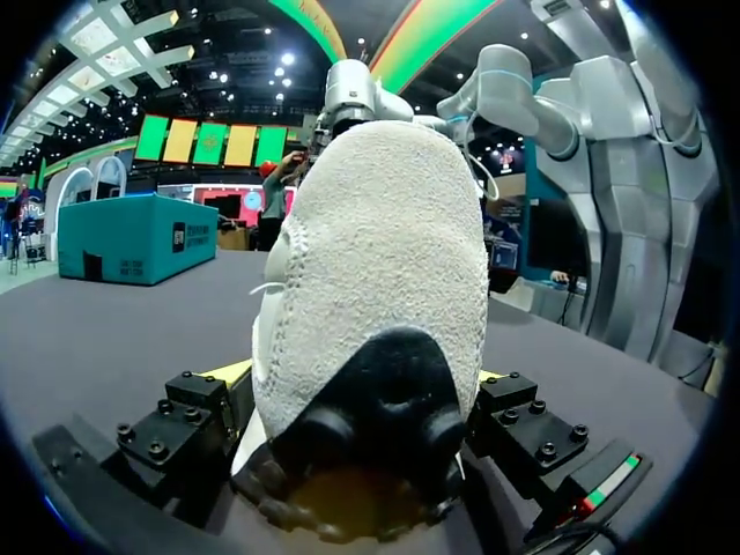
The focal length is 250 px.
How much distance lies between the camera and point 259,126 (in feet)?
14.095

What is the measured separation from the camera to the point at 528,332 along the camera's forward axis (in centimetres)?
25.9

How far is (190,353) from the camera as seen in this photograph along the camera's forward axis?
0.479 ft

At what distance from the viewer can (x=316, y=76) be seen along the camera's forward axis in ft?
12.552

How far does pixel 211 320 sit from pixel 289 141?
551.0 cm

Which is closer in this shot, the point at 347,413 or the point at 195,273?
the point at 347,413

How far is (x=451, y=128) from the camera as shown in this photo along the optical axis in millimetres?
608

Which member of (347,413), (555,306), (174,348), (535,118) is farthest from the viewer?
(555,306)

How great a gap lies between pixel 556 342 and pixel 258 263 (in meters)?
0.655

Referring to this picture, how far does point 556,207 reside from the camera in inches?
35.44

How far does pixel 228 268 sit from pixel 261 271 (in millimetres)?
80

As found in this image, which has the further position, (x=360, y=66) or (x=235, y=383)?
(x=360, y=66)

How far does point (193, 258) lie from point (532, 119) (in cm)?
79.1

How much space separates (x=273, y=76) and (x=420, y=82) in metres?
3.096

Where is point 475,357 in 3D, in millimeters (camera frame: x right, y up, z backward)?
(28, -20, -53)

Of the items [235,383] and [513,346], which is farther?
[513,346]

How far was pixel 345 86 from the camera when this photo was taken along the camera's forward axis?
356 millimetres

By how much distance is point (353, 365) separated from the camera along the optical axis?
47 mm

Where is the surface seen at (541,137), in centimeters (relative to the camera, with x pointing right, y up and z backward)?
(41.9, 32.6, -38.3)

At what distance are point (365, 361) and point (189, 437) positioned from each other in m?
0.049

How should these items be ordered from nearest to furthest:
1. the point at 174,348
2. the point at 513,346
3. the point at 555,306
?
the point at 174,348, the point at 513,346, the point at 555,306

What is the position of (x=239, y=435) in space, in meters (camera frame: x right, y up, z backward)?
(-0.044, -0.057, -0.066)

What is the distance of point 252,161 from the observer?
4418mm
